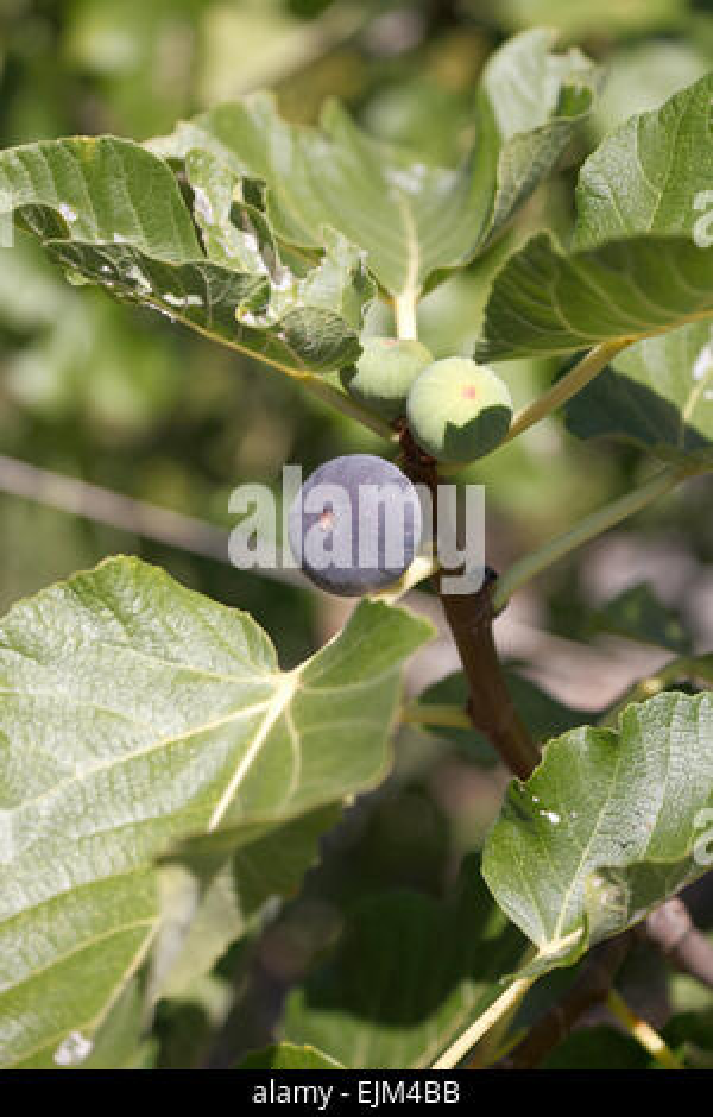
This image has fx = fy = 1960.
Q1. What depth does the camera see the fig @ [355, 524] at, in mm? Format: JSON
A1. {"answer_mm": 571}

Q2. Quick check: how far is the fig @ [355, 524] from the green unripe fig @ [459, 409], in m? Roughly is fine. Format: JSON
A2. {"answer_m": 0.05}

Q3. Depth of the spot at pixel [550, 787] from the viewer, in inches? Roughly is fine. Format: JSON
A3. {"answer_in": 24}

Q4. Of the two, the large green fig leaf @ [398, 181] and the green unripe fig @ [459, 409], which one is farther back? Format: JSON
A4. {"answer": "large green fig leaf"}

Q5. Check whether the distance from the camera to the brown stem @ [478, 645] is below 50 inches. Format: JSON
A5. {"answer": true}

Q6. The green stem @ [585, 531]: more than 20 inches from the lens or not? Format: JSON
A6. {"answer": true}

